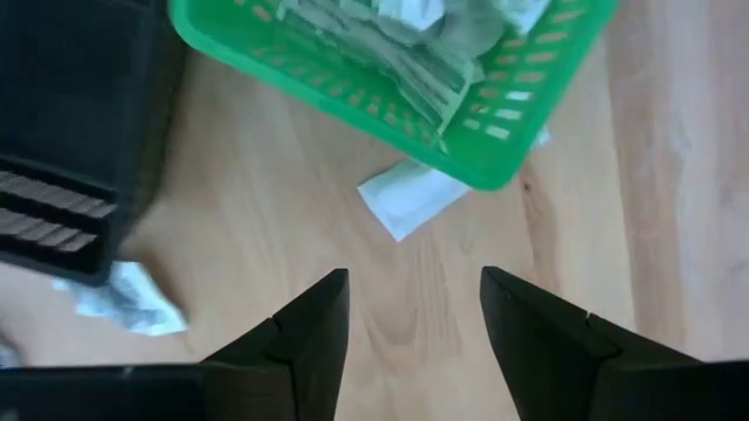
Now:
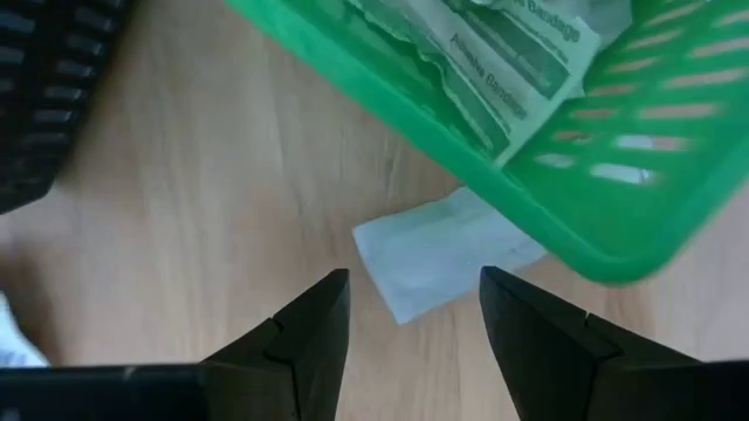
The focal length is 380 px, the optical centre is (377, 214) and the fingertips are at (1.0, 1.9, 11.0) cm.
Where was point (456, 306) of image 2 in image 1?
[431, 224]
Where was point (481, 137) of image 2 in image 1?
[426, 117]
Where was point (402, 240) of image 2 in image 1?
[389, 189]
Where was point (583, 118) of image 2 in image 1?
[483, 95]
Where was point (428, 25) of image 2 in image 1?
[382, 53]
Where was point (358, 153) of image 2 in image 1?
[350, 136]
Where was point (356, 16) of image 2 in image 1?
[333, 52]
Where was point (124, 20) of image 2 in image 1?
[179, 82]
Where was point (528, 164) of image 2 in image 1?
[455, 130]
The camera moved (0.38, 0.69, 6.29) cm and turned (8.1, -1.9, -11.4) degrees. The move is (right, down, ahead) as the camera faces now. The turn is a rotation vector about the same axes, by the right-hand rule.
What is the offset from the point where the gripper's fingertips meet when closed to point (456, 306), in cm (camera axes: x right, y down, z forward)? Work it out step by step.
Match in image 1: (431, 224)
Lens distortion: small
With the camera's turn undone = (431, 224) rotated by (-8.1, 1.9, 11.4) degrees = (436, 290)
Shift in x = 436 − 456 = -20 px
Pixels from centre = 436 − 377 = 59 px
Depth = (focal length × move right − pixels from centre × move ahead) / shift = (380 × 0.38 − 59 × 6.29) / (-20) = (144.4 − 371.11) / (-20) = -226.71 / (-20) = 11.3 cm
Right of the camera = (x − centre x) × depth / focal length = (456 − 377) × 11.3 / 380 = 2.3 cm
Down from the camera = (y − centre y) × depth / focal length = (306 − 214) × 11.3 / 380 = 2.7 cm
Offset = (right, down, depth) − fingertips = (2.3, 2.7, 11.3) − (1.0, 1.9, 11.0) = (1.3, 0.8, 0.3) cm
Between the fingers? yes
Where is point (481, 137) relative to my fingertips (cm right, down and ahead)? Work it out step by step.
Match in image 1: (426, 117)
Lens distortion: small
With the camera's turn undone = (426, 117) rotated by (-8.1, 1.9, 11.4) degrees = (450, 184)
Shift in y = 184 − 137 = 47 px
Pixels from centre = 184 − 214 = -30 px
Depth = (focal length × move down − pixels from centre × move ahead) / shift = (380 × 0.69 − (-30) × 6.29) / 47 = (262.2 − (-188.7)) / 47 = 450.9 / 47 = 9.6 cm
Right of the camera = (x − centre x) × depth / focal length = (481 − 377) × 9.6 / 380 = 2.6 cm
Down from the camera = (y − centre y) × depth / focal length = (137 − 214) × 9.6 / 380 = -1.9 cm
Offset = (right, down, depth) − fingertips = (2.6, -1.9, 9.6) − (1.0, 1.9, 11.0) = (1.6, -3.8, -1.4) cm
Between the fingers? no
